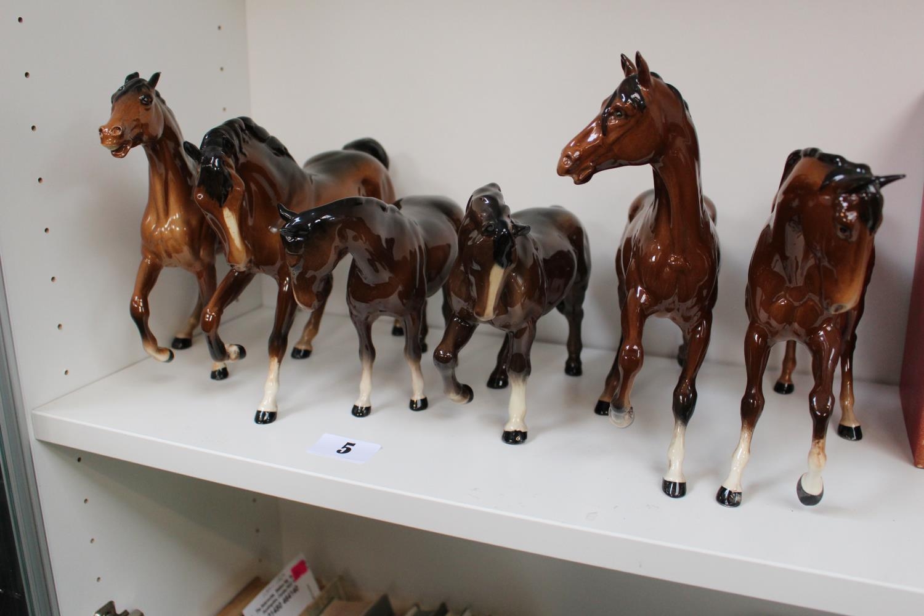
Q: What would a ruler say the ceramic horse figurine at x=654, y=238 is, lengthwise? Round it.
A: about 28 cm
